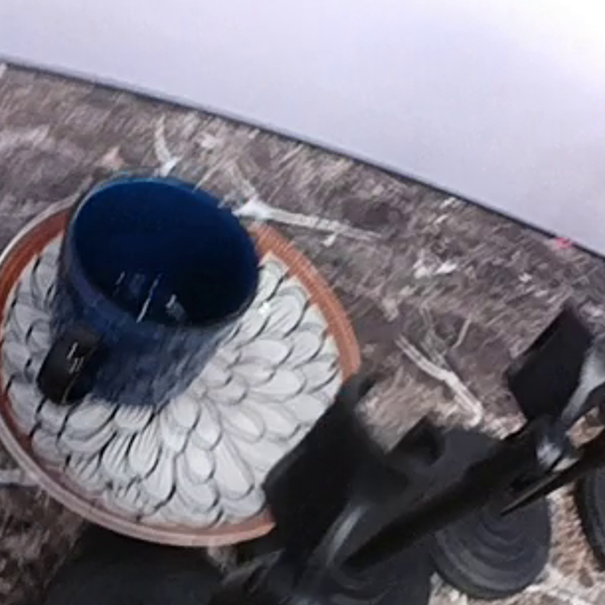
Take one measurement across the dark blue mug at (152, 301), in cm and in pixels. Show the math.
Actual span: about 10.8 cm
Edge pixels: (134, 403), (174, 180)
Apparent span = sqrt((174 - 134)^2 + (403 - 180)^2) = 227 px
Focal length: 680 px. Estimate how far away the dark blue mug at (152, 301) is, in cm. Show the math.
Distance from the camera = focal length * actual span / apparent span = 680 * 10.8 / 227 = 32.4 cm
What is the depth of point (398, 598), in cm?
34.5
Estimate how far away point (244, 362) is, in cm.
38.2
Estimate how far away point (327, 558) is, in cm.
16.7
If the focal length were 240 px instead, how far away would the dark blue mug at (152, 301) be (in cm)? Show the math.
Distance from the camera = focal length * actual span / apparent span = 240 * 10.8 / 227 = 11.4 cm
